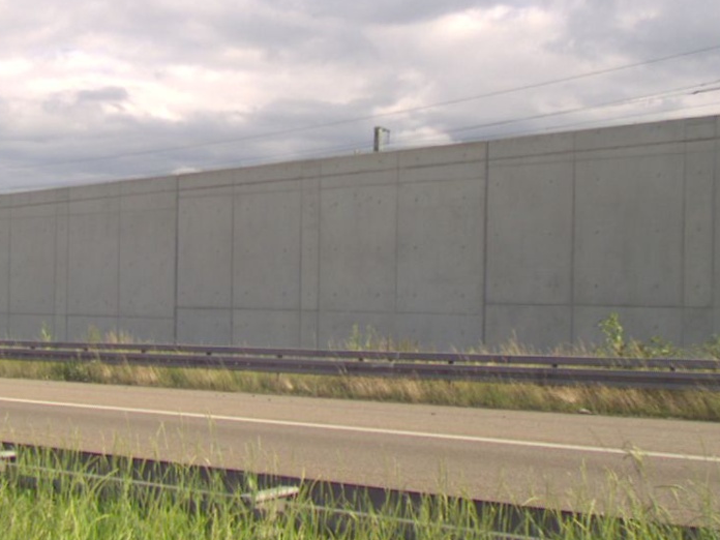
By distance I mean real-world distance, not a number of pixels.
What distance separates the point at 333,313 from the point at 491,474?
1780 cm

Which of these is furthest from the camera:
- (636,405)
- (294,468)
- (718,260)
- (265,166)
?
(265,166)

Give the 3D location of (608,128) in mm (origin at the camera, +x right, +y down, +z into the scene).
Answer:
(5537, -3125, 24937)

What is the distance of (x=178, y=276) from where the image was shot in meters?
31.2

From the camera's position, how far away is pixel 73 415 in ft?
52.5

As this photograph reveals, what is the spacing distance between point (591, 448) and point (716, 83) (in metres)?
34.1

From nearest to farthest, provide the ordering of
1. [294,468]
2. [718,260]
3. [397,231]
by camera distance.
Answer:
[294,468] → [718,260] → [397,231]

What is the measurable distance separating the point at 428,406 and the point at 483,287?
7083 mm

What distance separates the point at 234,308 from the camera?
30096mm

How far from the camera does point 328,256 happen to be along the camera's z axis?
28578mm

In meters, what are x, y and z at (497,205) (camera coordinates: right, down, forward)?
(3.23, -1.51, 26.20)

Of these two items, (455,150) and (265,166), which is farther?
(265,166)

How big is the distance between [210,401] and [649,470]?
9902mm

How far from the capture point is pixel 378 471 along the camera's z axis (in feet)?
34.9

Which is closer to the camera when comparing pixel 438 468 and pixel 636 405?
pixel 438 468

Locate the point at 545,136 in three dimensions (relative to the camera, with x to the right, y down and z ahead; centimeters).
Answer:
(427, -308, 2568)

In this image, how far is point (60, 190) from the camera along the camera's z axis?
33936 mm

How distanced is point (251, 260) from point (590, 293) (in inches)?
380

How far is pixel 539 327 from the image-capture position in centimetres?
2561

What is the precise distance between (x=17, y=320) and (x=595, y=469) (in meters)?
27.7

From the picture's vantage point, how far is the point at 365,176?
28039 mm

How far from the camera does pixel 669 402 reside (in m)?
18.4
